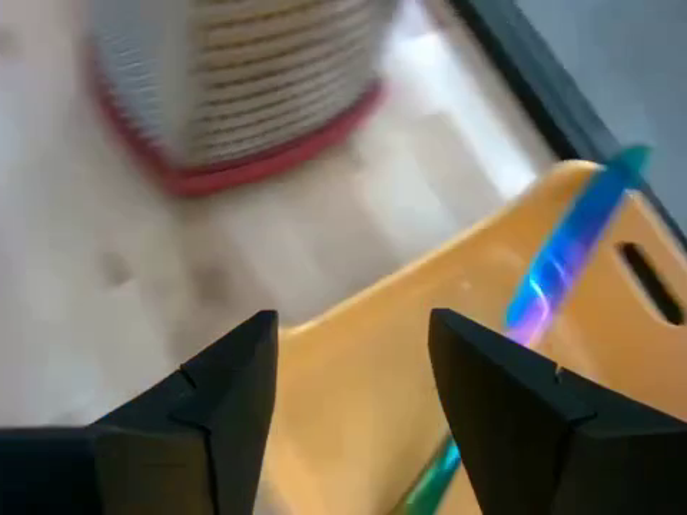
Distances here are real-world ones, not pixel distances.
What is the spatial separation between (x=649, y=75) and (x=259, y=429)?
2.12 m

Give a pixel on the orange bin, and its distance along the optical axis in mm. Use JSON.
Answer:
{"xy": [388, 344], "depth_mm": 251}

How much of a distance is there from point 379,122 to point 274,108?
0.340ft

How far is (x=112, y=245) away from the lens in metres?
0.23

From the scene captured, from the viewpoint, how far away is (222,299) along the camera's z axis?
0.779 feet

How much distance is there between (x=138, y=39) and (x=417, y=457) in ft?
0.74

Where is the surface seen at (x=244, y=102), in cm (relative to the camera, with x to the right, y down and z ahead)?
(-4.3, -6.6, 19.7)

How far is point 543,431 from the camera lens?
6.5 cm

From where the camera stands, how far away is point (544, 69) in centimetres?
32.0

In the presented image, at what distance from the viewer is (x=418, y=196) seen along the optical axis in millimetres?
286

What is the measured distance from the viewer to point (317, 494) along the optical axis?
0.22 meters

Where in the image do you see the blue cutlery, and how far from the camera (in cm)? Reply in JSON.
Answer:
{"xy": [567, 251], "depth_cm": 21.3}

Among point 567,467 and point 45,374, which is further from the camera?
point 45,374

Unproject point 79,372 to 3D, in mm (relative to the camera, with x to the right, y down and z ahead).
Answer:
(-123, 54, 211)

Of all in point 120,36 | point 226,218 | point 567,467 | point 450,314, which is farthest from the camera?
point 226,218

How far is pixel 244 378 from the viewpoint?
0.07 m

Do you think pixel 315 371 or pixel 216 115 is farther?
pixel 315 371

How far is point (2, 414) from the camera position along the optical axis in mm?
198

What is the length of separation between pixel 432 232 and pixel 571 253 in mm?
85
